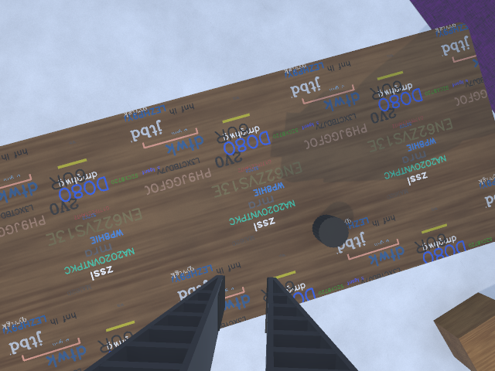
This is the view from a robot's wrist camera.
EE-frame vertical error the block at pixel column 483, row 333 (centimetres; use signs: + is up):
-9.9
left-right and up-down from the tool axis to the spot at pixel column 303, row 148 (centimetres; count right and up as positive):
(+4.1, +4.7)
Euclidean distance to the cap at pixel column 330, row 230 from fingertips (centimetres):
13.5
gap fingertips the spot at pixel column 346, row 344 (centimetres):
19.5
